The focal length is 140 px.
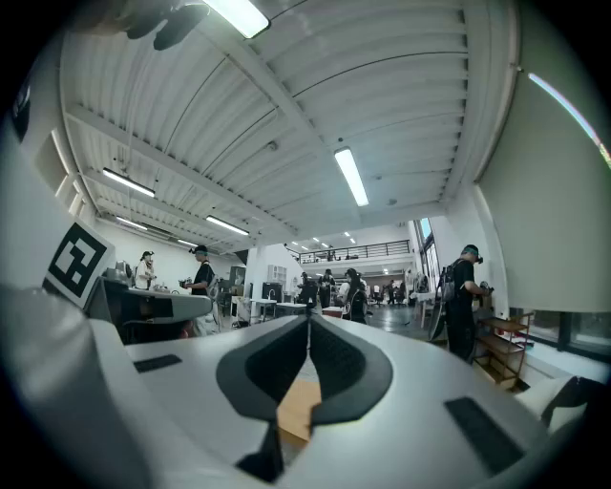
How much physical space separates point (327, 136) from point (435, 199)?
261.2cm

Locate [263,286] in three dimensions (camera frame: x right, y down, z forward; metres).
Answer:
(-1.487, 1.356, 4.596)

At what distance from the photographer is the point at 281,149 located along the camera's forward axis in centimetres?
166.7

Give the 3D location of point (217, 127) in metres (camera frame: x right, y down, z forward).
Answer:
(-1.089, -1.405, 1.263)

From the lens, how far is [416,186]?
7.028 feet

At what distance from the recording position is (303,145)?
1616 millimetres

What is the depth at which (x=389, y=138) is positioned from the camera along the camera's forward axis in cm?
140.1

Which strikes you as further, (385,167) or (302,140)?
(385,167)

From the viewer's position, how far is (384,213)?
3.013 meters

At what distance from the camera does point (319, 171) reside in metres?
2.049

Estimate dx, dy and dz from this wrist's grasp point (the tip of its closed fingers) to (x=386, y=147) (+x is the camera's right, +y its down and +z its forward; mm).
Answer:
(1010, -1321, 1424)

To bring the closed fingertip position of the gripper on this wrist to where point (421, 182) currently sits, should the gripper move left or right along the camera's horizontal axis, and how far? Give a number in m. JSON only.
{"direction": "right", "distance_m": 1.970}

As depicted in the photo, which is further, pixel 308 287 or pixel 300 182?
pixel 308 287

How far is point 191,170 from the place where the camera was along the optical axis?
1825 mm

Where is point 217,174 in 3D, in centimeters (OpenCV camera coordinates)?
(-150.5, -117.0, 200.6)

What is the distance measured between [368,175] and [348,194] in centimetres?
52.2

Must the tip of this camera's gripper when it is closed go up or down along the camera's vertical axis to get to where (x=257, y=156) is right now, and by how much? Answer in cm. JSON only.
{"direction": "up", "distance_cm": 128.7}

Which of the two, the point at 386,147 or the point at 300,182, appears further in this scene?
the point at 300,182

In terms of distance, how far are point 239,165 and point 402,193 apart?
2868 mm

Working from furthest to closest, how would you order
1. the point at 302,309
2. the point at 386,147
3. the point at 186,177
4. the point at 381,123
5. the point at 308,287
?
the point at 308,287, the point at 302,309, the point at 186,177, the point at 386,147, the point at 381,123

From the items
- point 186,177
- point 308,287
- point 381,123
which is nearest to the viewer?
point 381,123

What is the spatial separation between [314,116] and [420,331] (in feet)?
12.681

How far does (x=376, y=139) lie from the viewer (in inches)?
57.02

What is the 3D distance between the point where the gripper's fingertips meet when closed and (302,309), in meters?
3.718

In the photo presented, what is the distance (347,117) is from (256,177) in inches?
62.36

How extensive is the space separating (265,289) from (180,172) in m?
3.866

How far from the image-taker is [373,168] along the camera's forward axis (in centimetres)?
190.7
